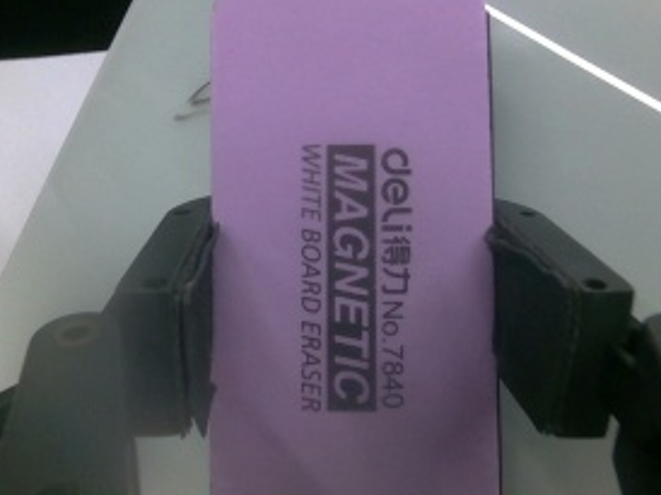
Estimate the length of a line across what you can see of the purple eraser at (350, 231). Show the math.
True span: about 4.6 cm
Edges: (220, 231), (486, 231)
Span in the image = 486 - 220 = 266 px
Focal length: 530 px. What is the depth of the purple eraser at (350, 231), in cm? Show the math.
Distance from the camera = focal length * true span / span in the image = 530 * 4.6 / 266 = 9.2 cm
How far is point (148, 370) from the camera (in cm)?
7.3
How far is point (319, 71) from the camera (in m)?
0.091
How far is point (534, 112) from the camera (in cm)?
11.8
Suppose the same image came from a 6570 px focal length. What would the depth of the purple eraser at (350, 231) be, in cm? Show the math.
Distance from the camera = focal length * true span / span in the image = 6570 * 4.6 / 266 = 113.6 cm
